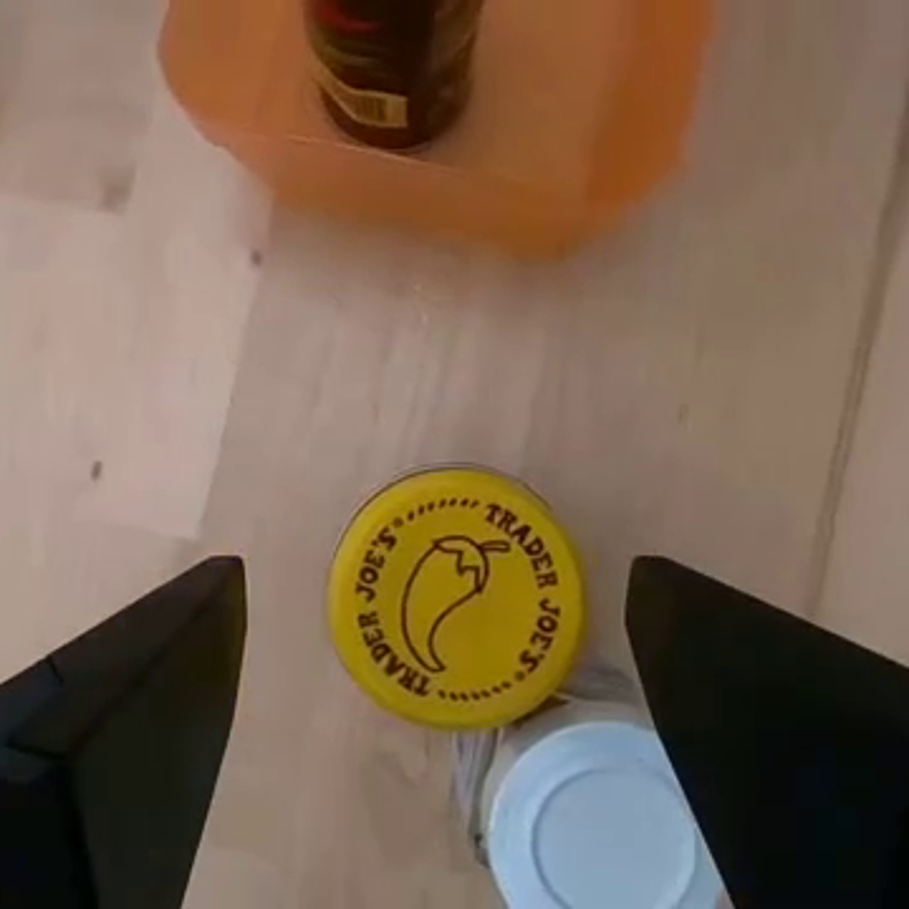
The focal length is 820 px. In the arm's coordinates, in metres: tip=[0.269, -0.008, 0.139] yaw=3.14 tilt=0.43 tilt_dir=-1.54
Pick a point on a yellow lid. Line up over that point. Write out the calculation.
Yellow lid: at (455, 599)
Where the gripper would land: (417, 584)
Gap right in the picture ≈ 0.007 m
Gap up in the picture ≈ -0.003 m
Picture right, in the arm's axes = (cos(yaw), sin(yaw)) = (cos(3.14), sin(3.14)) = (-1.000, 0.002)
Picture up, in the arm's axes = (-sin(yaw), cos(yaw)) = (-0.002, -1.000)
Move = gap right * picture right + gap up * picture up = 0.007 * (-1.000, 0.002) + (-0.003) * (-0.002, -1.000) = (-0.007, 0.003) m
Goal = tip + move = (0.269, -0.008) + (-0.007, 0.003) = (0.262, -0.005) m
Length of the move = sqrt((-0.007)^2 + 0.003^2) = 0.008 m
Lined up to begin with (within 0.02 m)? 0.008 < 0.02, so yes
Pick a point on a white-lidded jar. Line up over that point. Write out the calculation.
White-lidded jar: at (599, 809)
Where the gripper would land: (417, 584)
Gap right in the picture ≈ 0.033 m
Gap up in the picture ≈ -0.041 m
Picture right, in the arm's axes = (cos(yaw), sin(yaw)) = (cos(3.14), sin(3.14)) = (-1.000, 0.002)
Picture up, in the arm's axes = (-sin(yaw), cos(yaw)) = (-0.002, -1.000)
Move = gap right * picture right + gap up * picture up = 0.033 * (-1.000, 0.002) + (-0.041) * (-0.002, -1.000) = (-0.033, 0.041) m
Goal = tip + move = (0.269, -0.008) + (-0.033, 0.041) = (0.236, 0.033) m
Length of the move = sqrt((-0.033)^2 + 0.041^2) = 0.053 m
Lined up to begin with (within 0.02 m)? 0.053 >= 0.02, so no
